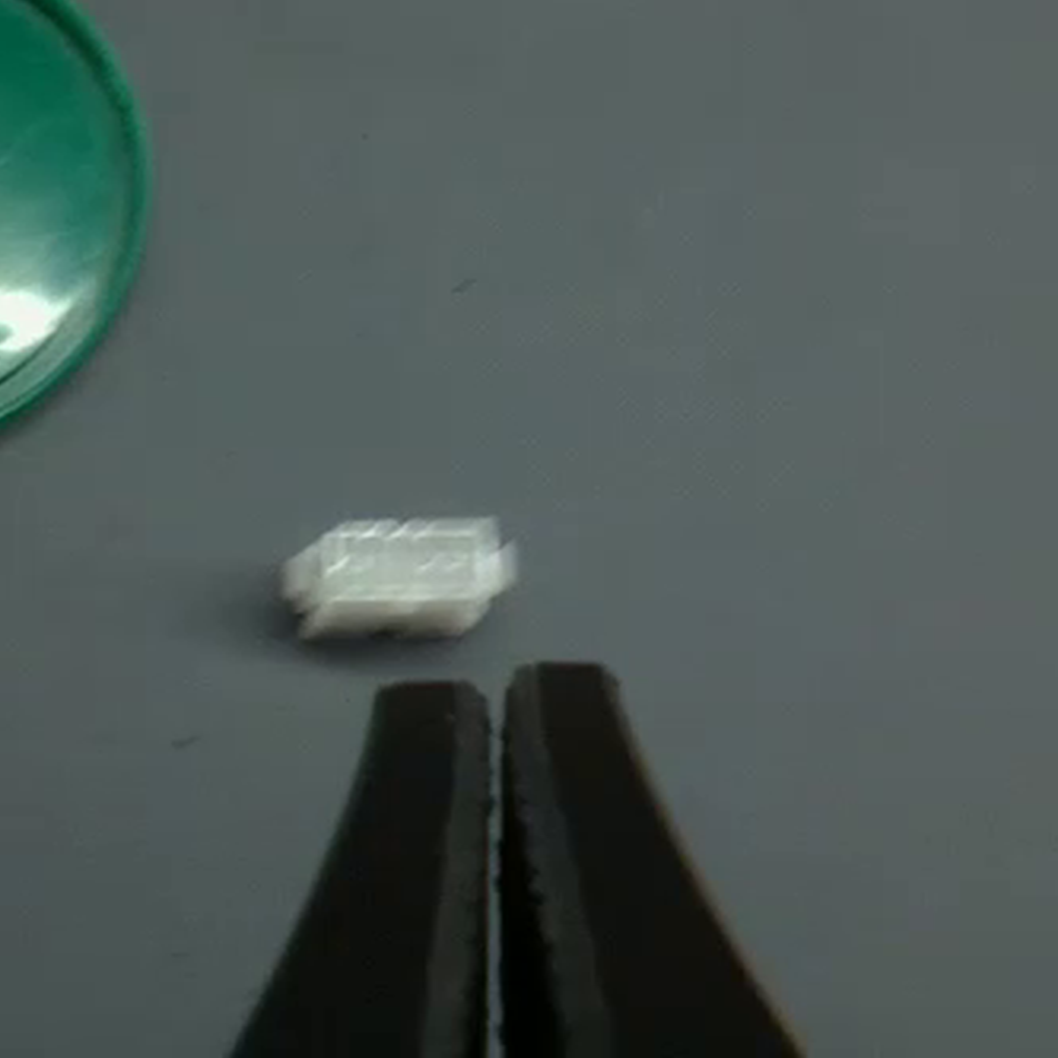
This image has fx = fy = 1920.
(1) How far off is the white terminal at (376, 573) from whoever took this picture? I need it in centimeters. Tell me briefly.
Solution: From where the picture was taken, the white terminal at (376, 573) is about 26.4 centimeters away.
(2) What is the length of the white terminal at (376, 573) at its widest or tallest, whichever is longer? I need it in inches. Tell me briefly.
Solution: Lengthwise, the white terminal at (376, 573) comes in at around 1.3 inches.
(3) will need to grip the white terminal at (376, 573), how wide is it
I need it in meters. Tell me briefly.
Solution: From the image, the width of the white terminal at (376, 573) is estimated at 0.015 meters.
